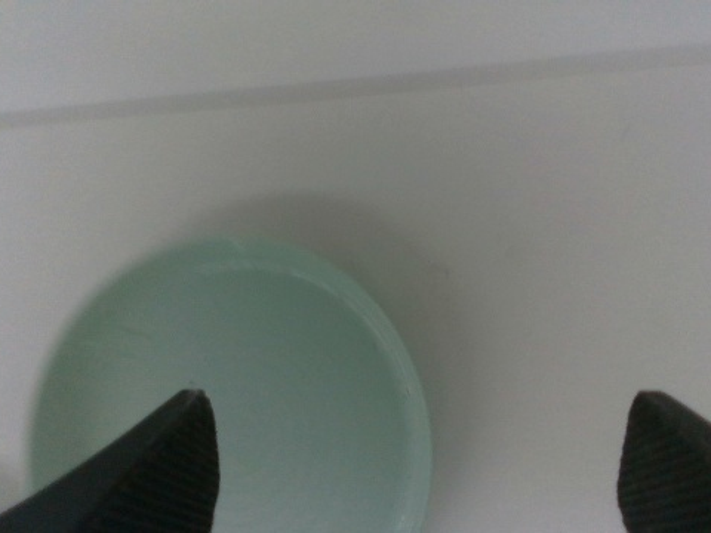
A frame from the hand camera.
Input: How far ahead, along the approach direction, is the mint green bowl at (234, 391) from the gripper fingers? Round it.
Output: about 7 inches
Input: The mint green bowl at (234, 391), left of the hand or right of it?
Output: left
